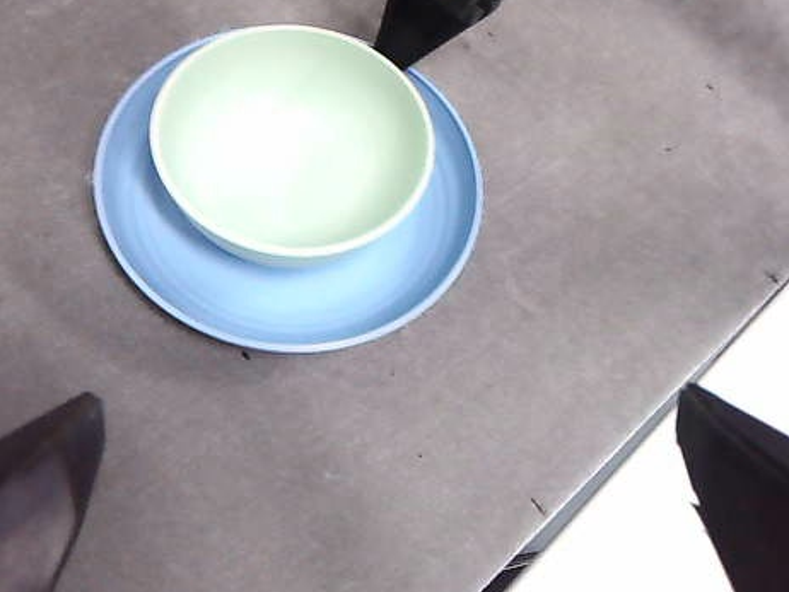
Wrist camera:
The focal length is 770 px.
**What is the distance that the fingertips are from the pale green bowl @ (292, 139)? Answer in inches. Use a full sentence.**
From the fingertips, the distance to the pale green bowl @ (292, 139) comes to 13.3 in.

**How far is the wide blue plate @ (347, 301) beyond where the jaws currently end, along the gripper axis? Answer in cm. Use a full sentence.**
In the gripper's forward direction, the gap from the tips to the wide blue plate @ (347, 301) measures 25.9 cm.

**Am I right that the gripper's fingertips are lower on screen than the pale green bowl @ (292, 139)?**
Yes.

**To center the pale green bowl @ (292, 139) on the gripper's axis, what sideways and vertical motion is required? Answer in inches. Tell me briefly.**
It's 2.3 in to the left and 1.6 in down.

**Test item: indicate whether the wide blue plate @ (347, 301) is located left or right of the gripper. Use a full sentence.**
The wide blue plate @ (347, 301) is positioned to the gripper's left.

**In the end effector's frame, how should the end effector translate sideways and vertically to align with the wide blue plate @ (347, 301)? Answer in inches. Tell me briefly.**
It's 1.0 in to the left and 4.3 in down.

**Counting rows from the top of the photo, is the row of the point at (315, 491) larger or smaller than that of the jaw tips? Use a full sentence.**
The row number is larger for the point at (315, 491).

